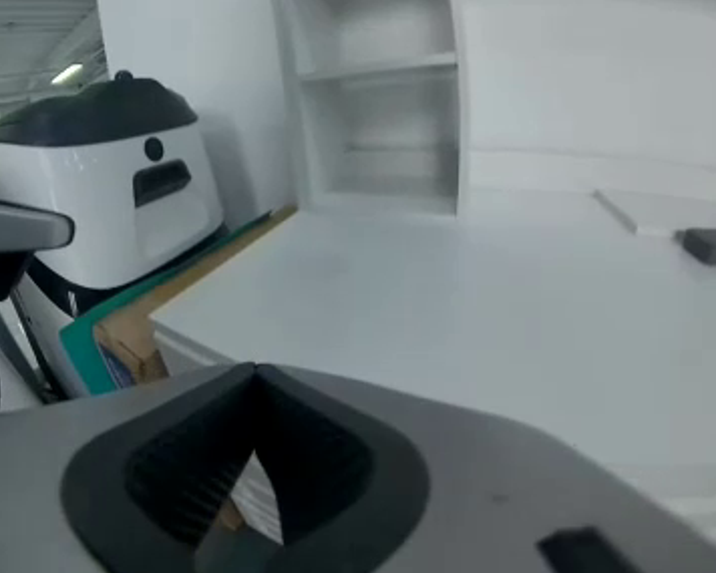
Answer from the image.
(1) How far does the point at 527,318 sit from the point at 264,270?
A: 558 millimeters
B: 305 millimeters
Solution: B
(2) How far does the camera sit from the point at 409,232?
A: 764 millimeters
B: 187 millimeters
C: 478 millimeters
D: 299 millimeters
Solution: C
(3) Work out whether the point at 397,55 or the point at 284,5 is the more distant one.
A: the point at 397,55
B: the point at 284,5
Solution: A
(4) How much more depth does the point at 286,43 have than the point at 527,318?
A: 61 millimeters
B: 141 millimeters
C: 216 millimeters
D: 93 millimeters
Solution: D
(5) Tell me the distance from the camera to the point at 194,165.
A: 424 millimeters
B: 293 millimeters
C: 614 millimeters
D: 889 millimeters
Solution: C
(6) please estimate depth for the point at 264,270
A: 389 millimeters
B: 260 millimeters
Solution: A
(7) I need the actual distance from the point at 397,55 to the point at 286,43, not the on-screen one.
A: 287 millimeters
B: 80 millimeters
C: 152 millimeters
D: 542 millimeters
Solution: A
